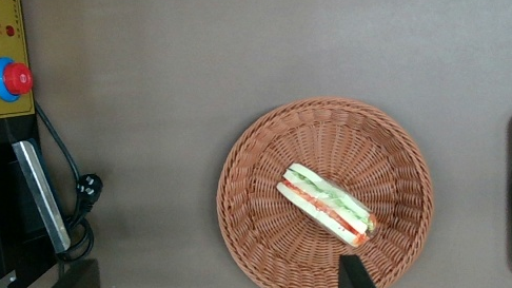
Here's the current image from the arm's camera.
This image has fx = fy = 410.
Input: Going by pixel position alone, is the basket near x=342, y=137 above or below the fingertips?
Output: In the shot, the basket near x=342, y=137 is above the fingertips.
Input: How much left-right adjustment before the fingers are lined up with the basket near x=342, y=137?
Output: I'd say 117 mm right.
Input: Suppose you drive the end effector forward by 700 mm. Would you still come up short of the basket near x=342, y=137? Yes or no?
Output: no
